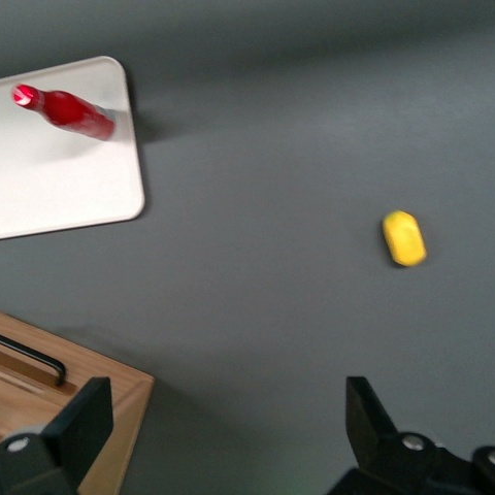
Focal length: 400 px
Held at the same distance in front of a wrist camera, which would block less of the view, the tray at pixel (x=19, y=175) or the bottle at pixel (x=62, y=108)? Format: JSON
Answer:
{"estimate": "the bottle"}
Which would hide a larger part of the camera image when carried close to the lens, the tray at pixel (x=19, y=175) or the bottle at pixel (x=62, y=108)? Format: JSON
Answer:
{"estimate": "the tray"}
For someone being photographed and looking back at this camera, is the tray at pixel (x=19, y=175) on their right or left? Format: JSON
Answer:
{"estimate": "right"}
